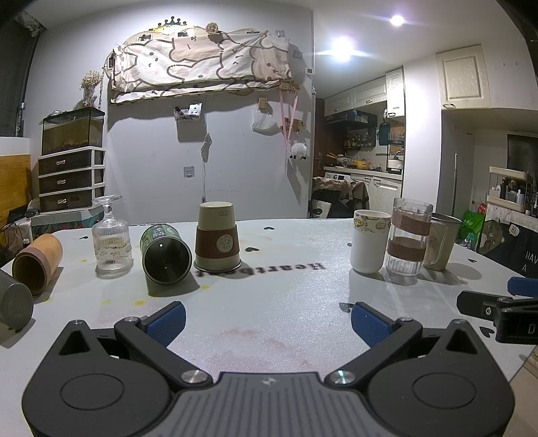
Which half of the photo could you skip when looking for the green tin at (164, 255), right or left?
right

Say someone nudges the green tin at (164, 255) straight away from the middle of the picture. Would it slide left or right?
left

